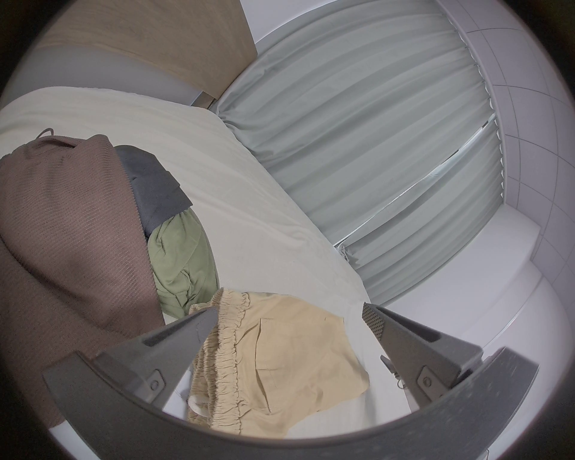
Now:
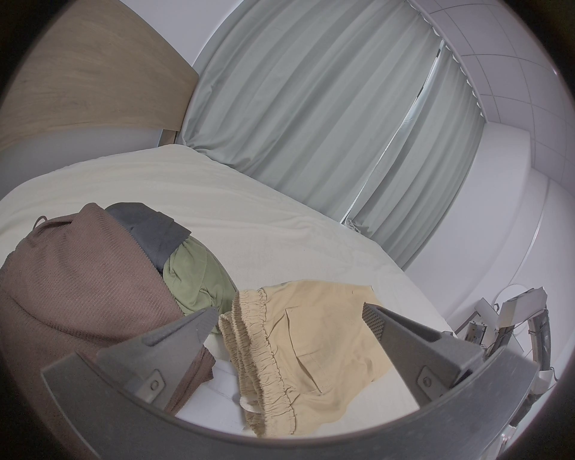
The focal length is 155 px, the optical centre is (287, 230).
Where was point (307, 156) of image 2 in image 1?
[327, 172]
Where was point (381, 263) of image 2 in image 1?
[358, 298]
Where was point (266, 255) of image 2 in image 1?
[257, 254]
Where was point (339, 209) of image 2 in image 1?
[337, 233]
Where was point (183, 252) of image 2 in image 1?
[177, 224]
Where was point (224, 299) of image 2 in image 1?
[203, 288]
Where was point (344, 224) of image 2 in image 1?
[337, 248]
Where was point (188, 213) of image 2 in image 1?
[196, 183]
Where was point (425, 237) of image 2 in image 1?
[406, 288]
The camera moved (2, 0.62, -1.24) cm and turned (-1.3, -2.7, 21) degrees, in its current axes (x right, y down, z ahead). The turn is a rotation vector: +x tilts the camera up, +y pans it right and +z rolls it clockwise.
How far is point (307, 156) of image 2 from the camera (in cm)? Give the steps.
Match in image 1: (327, 172)
Lens distortion: small
With the camera's turn undone = (327, 172) rotated by (1.3, 2.7, -21) degrees = (310, 155)
Disparity in x = 310 - 307 = 3 px, too small to triangulate
Depth ≈ 103.2 cm
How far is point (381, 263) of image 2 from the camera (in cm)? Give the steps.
Match in image 1: (358, 298)
Lens distortion: too large to triangulate
Depth ≈ 88.7 cm
